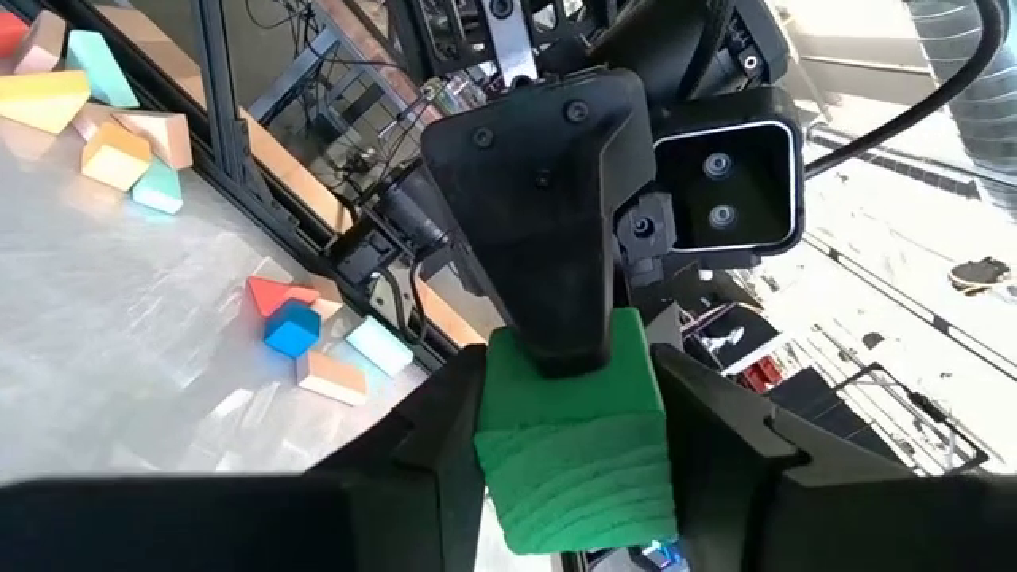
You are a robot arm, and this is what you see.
Operator: For the blue block @ (294, 323), is its width over 60 millimeters?
Robot: No.
Operator: Please tell me the depth of the pale teal block @ (89, 56) as seen from the camera. Measure in mm. Tell me briefly.
Robot: About 382 millimeters from the camera.
Operator: What distance separates the pale teal block @ (89, 56) from the blue block @ (294, 323) in mm? Tell me briefly.
Robot: Looks like 251 millimeters.
Operator: Work out how far the red block @ (270, 293) is from the camera's viewpoint. Measure in mm. Tell me briefly.
Robot: 423 millimeters from the camera.
